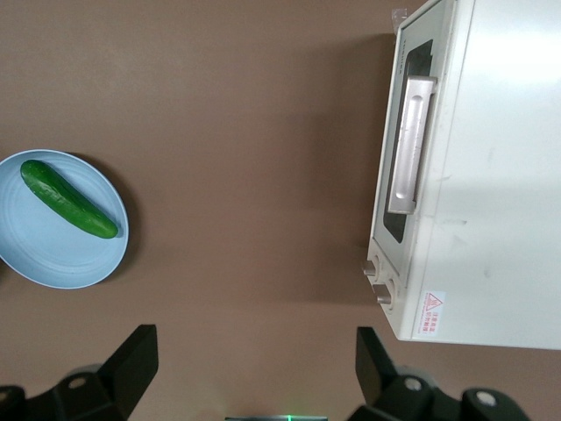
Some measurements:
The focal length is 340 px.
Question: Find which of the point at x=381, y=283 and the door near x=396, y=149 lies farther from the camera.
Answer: point at x=381, y=283

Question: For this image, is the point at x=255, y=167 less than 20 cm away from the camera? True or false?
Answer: False.

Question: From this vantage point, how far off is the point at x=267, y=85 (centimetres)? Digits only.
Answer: 49.1

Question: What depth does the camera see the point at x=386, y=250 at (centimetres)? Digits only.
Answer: 44.2

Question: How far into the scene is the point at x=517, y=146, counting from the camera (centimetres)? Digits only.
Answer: 30.8

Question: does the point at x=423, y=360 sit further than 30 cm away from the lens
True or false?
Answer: True.

